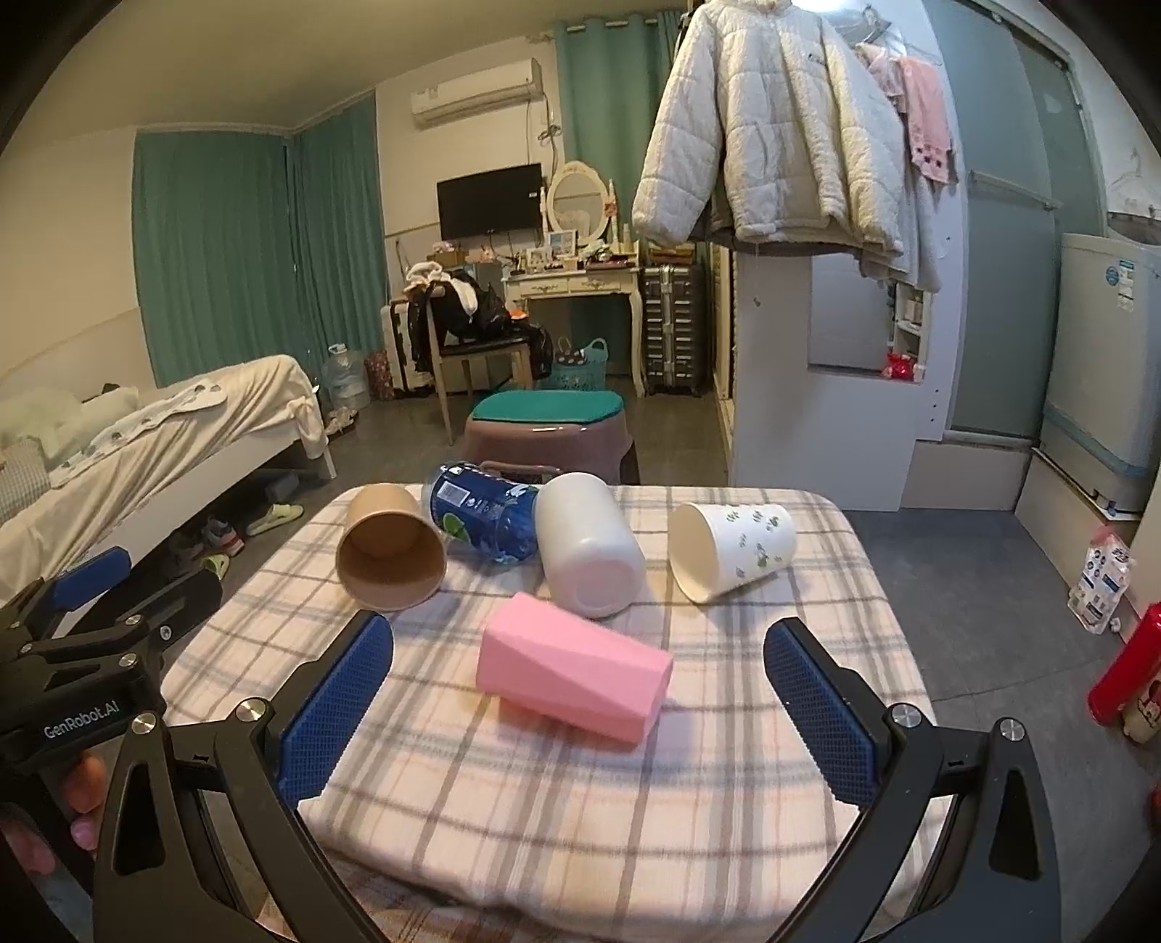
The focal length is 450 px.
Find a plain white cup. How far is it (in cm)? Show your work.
Location: (591, 543)
Endpoints: (542, 565), (629, 525)
Apparent span = sqrt((629 - 542)^2 + (565 - 525)^2) = 96 px
Real span: about 6.5 cm
Distance from the camera = focal length * real span / apparent span = 450 * 6.5 / 96 = 30.5 cm
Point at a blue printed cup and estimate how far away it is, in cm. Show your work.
Location: (487, 518)
Endpoints: (474, 547), (498, 476)
Apparent span = sqrt((498 - 474)^2 + (547 - 476)^2) = 75 px
Real span: about 6.3 cm
Distance from the camera = focal length * real span / apparent span = 450 * 6.3 / 75 = 37.8 cm
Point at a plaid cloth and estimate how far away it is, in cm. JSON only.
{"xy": [581, 783], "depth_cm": 20.0}
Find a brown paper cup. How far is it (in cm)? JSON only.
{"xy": [389, 551], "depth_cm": 39.3}
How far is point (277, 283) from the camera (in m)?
2.718
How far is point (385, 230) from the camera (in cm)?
266.5
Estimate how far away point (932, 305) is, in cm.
91.5
